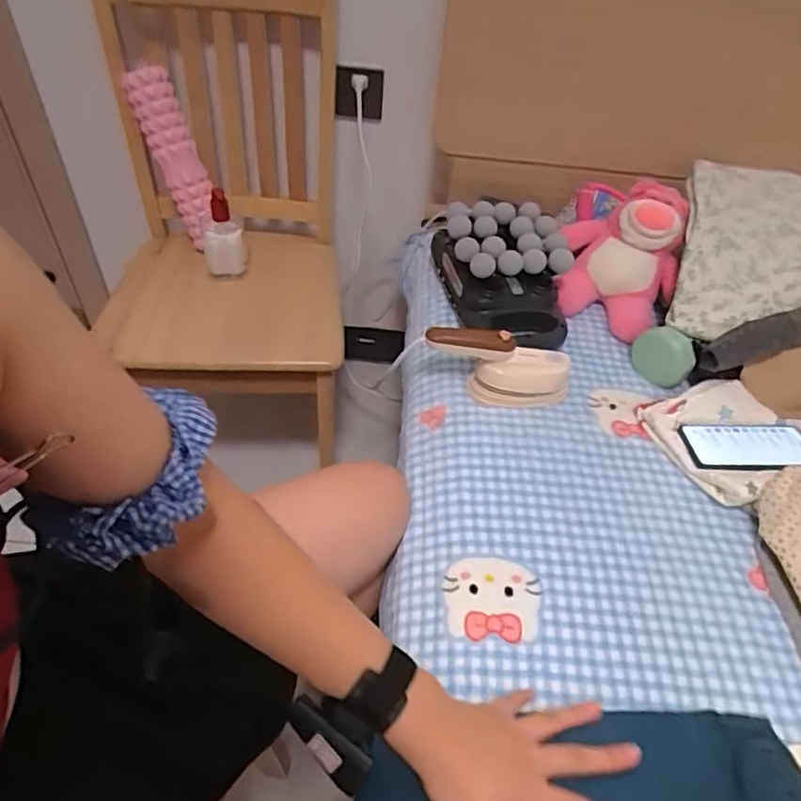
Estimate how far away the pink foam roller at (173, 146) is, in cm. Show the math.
Edge pixels: (131, 69), (203, 249)
Actual size ≈ 32.4 cm
Apparent size = sqrt((203 - 131)^2 + (249 - 69)^2) = 194 px
Focal length ≈ 600 px
Distance = focal length * actual size / apparent size = 600 * 32.4 / 194 = 100.2 cm
